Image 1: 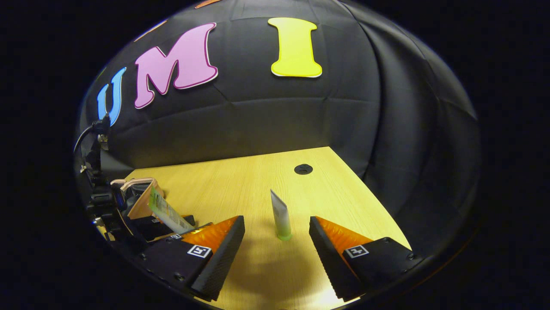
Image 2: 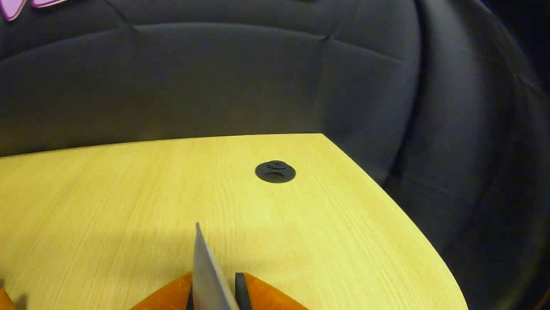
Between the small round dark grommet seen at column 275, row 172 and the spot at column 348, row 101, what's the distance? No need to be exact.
24 cm
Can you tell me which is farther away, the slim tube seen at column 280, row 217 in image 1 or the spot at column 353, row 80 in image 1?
the spot at column 353, row 80 in image 1
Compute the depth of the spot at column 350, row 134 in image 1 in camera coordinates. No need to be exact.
48 cm
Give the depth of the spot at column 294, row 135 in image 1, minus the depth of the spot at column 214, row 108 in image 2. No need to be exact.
11 cm
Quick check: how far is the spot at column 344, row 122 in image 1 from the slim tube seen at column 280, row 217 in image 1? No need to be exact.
45 cm
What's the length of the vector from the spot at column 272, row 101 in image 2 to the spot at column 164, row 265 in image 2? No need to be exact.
33 cm
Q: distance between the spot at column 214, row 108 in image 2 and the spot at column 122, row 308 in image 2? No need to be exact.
34 cm
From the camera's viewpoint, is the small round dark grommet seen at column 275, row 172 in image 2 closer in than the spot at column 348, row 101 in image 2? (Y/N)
Y
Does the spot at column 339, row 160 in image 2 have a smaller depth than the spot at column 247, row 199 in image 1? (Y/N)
N
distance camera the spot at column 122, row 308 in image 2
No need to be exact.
10 cm
